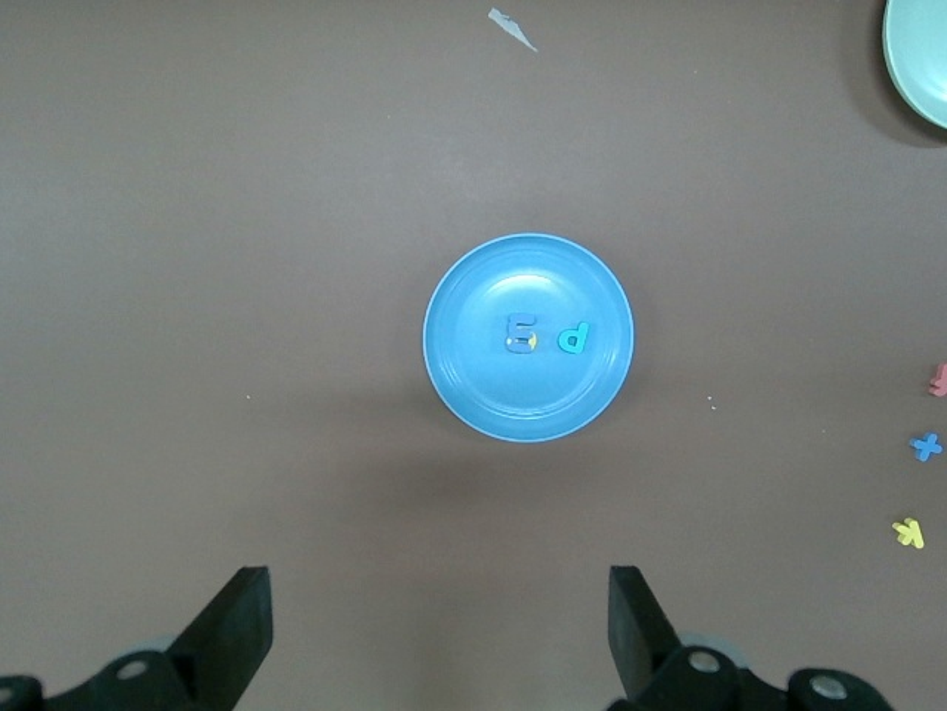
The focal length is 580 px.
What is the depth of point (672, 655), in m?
0.111
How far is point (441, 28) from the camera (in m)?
0.516
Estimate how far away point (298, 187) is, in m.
0.538
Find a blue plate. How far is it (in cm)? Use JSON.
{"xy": [527, 322], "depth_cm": 55.0}
